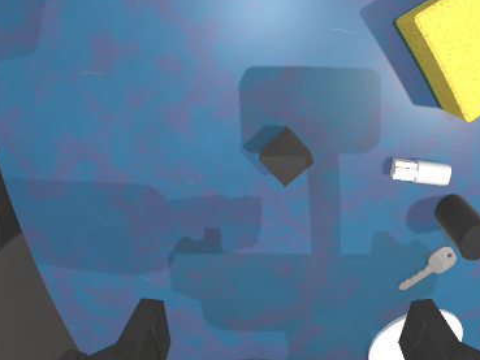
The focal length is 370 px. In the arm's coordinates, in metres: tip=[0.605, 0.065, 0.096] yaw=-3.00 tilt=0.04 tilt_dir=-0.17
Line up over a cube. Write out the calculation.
Cube: pixel (285, 156)
Spot straight below the gripper: (286, 200)
Gap right in the image ≈ -0.002 m
Gap up in the image ≈ 0.037 m
Image right, in the arm's axes = (cos(yaw), sin(yaw)) = (cos(-3.00), sin(-3.00)) = (-0.990, -0.141)
Image up, in the arm's axes = (-sin(yaw), cos(yaw)) = (0.141, -0.990)
Move = gap right · image right + gap up · image up = -0.002 · (-0.990, -0.141) + 0.037 · (0.141, -0.990) = (0.007, -0.036) m
Goal = tip + move = (0.605, 0.065) + (0.007, -0.036) = (0.612, 0.029) m
Distance to move = √(0.007² + (-0.036)²) = 0.037 m
Lined up to begin with (within 0.02 m)? 0.037 ≥ 0.02, so no
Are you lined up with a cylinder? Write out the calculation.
Cylinder: pixel (465, 226)
Spot straight below the gripper: (286, 200)
Gap right in the image ≈ 0.107 m
Gap up in the image ≈ 0.003 m
Image right, in the arm's axes = (cos(yaw), sin(yaw)) = (cos(-3.00), sin(-3.00)) = (-0.990, -0.141)
Image up, in the arm's axes = (-sin(yaw), cos(yaw)) = (0.141, -0.990)
Move = gap right · image right + gap up · image up = 0.107 · (-0.990, -0.141) + 0.003 · (0.141, -0.990) = (-0.106, -0.018) m
Goal = tip + move = (0.605, 0.065) + (-0.106, -0.018) = (0.499, 0.047) m
Distance to move = √((-0.106)² + (-0.018)²) = 0.108 m
Lined up (within 0.02 m)? 0.108 ≥ 0.02, so no
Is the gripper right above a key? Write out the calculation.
Key: pixel (435, 264)
Spot straight below the gripper: (286, 200)
Gap right in the image ≈ 0.114 m
Gap up in the image ≈ -0.049 m
Image right, in the arm's axes = (cos(yaw), sin(yaw)) = (cos(-3.00), sin(-3.00)) = (-0.990, -0.141)
Image up, in the arm's axes = (-sin(yaw), cos(yaw)) = (0.141, -0.990)
Move = gap right · image right + gap up · image up = 0.114 · (-0.990, -0.141) + (-0.049) · (0.141, -0.990) = (-0.120, 0.032) m
Goal = tip + move = (0.605, 0.065) + (-0.120, 0.032) = (0.485, 0.097) m
Distance to move = √((-0.120)² + 0.032²) = 0.124 m
Lined up (within 0.02 m)? 0.124 ≥ 0.02, so no
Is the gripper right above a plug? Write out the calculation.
Plug: pixel (420, 172)
Spot straight below the gripper: (286, 200)
Gap right in the image ≈ 0.084 m
Gap up in the image ≈ 0.026 m
Image right, in the arm's axes = (cos(yaw), sin(yaw)) = (cos(-3.00), sin(-3.00)) = (-0.990, -0.141)
Image up, in the arm's axes = (-sin(yaw), cos(yaw)) = (0.141, -0.990)
Move = gap right · image right + gap up · image up = 0.084 · (-0.990, -0.141) + 0.026 · (0.141, -0.990) = (-0.079, -0.038) m
Goal = tip + move = (0.605, 0.065) + (-0.079, -0.038) = (0.526, 0.027) m
Distance to move = √((-0.079)² + (-0.038)²) = 0.088 m
Lined up (within 0.02 m)? 0.088 ≥ 0.02, so no
